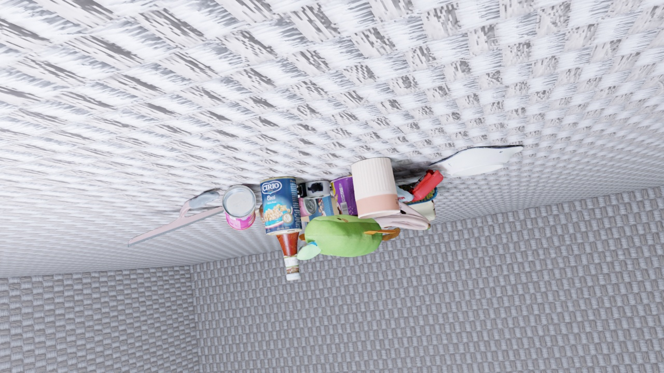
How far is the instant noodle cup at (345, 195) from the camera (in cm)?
108.0
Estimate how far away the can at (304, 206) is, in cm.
120.5
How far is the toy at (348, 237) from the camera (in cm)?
97.5
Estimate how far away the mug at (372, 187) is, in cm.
94.0
